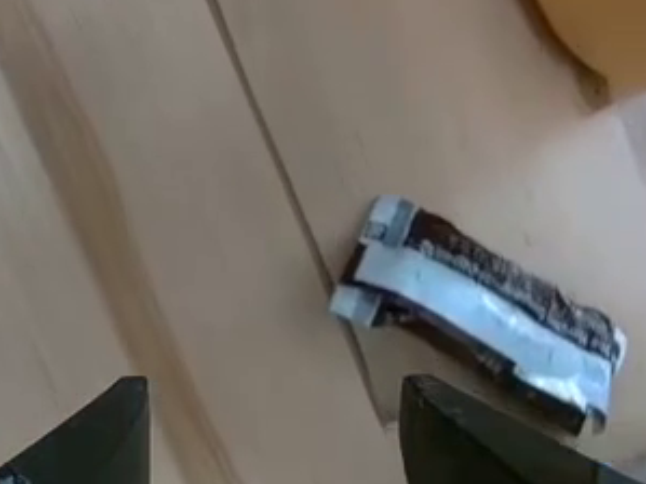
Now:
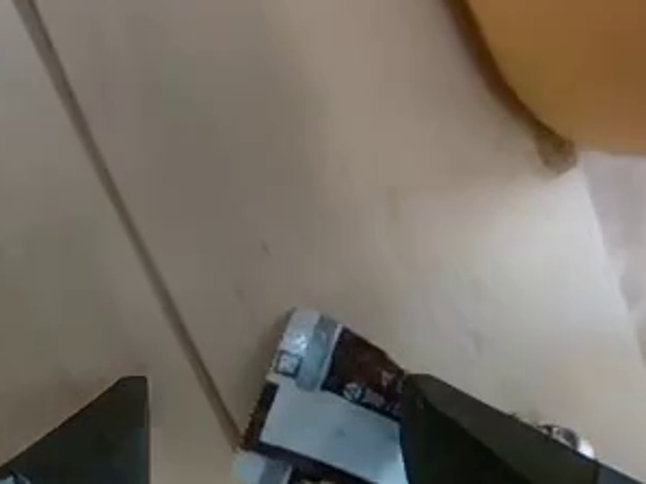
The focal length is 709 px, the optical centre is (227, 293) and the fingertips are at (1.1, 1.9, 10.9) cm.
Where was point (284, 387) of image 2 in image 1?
[372, 247]
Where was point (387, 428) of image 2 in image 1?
[454, 277]
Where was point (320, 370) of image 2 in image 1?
[402, 234]
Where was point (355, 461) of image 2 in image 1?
[429, 297]
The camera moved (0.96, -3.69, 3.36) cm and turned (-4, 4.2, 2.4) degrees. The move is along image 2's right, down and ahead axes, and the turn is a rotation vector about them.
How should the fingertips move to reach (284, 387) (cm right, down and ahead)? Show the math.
Match in image 1: (372, 247)
Lens distortion: small
Corrected for the turn = (372, 247) rotated by (4, -4.2, -2.4) degrees = (316, 193)
Parallax in y = 193 - 387 = -194 px
Pixels from centre = 193 - 293 = -100 px
Depth = (focal length * move down - pixels from centre * move ahead) / parallax = (709 * (-3.69) - (-100) * 3.36) / (-194) = (-2616.21 - (-336)) / (-194) = -2280.21 / (-194) = 11.8 cm
Right of the camera = (x - centre x) * depth / focal length = (284 - 227) * 11.8 / 709 = 0.9 cm
Down from the camera = (y - centre y) * depth / focal length = (387 - 293) * 11.8 / 709 = 1.6 cm
From the fingertips = (right, down, depth) - fingertips = (0.9, 1.6, 11.8) - (1.1, 1.9, 10.9) = (-0.2, -0.3, 0.9) cm
If I closed now, would that point be between the fingertips? maybe
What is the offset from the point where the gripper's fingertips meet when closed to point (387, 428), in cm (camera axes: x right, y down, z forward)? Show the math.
Match in image 1: (454, 277)
Lens distortion: small
Corrected for the turn = (454, 277) rotated by (4, -4.2, -2.4) degrees = (397, 220)
Parallax in y = 220 - 428 = -208 px
Pixels from centre = 220 - 293 = -73 px
Depth = (focal length * move down - pixels from centre * move ahead) / parallax = (709 * (-3.69) - (-73) * 3.36) / (-208) = (-2616.21 - (-245.28)) / (-208) = -2370.93 / (-208) = 11.4 cm
Right of the camera = (x - centre x) * depth / focal length = (387 - 227) * 11.4 / 709 = 2.6 cm
Down from the camera = (y - centre y) * depth / focal length = (428 - 293) * 11.4 / 709 = 2.2 cm
From the fingertips = (right, down, depth) - fingertips = (2.6, 2.2, 11.4) - (1.1, 1.9, 10.9) = (1.5, 0.3, 0.5) cm
If I closed now, would that point be between the fingertips? yes
